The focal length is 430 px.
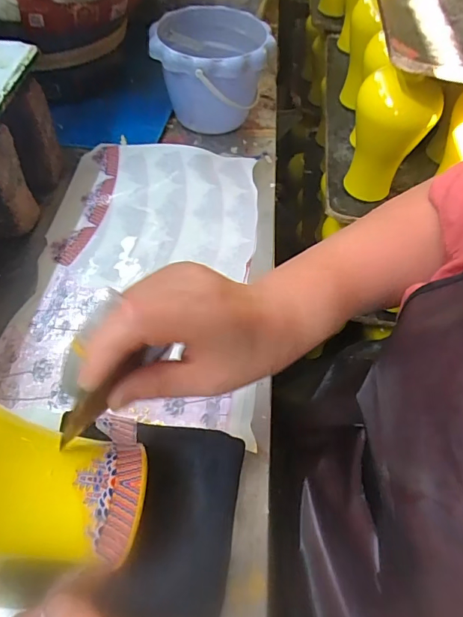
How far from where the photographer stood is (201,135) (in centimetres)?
61.9

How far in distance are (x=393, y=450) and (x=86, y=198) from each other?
438 millimetres

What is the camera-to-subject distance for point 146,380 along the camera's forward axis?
0.771 ft

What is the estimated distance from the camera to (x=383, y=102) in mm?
552

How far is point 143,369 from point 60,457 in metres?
0.067

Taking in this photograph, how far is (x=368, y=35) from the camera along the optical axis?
2.437ft

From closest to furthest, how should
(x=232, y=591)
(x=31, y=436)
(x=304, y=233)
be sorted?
(x=31, y=436) < (x=232, y=591) < (x=304, y=233)

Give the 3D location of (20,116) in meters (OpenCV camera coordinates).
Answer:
(-0.211, -0.192, 0.433)

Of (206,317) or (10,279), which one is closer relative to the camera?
(206,317)

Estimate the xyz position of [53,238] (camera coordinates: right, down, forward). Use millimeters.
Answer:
(-198, -78, 482)

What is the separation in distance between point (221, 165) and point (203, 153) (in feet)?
0.095

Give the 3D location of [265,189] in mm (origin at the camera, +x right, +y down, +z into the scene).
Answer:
(43, -152, 555)

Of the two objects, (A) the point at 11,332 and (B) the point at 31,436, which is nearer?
(B) the point at 31,436

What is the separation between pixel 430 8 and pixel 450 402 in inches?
21.97

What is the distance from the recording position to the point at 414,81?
1.693 ft

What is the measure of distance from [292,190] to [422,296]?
989 mm

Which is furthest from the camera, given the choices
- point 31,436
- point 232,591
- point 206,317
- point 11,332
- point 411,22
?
point 411,22

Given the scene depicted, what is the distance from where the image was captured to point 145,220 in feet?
1.662

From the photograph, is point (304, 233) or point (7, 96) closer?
point (7, 96)

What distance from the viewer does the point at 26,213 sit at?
46.1 cm

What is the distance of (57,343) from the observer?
0.402 m

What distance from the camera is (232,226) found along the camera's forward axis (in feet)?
1.675

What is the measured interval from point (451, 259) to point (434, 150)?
0.458 meters
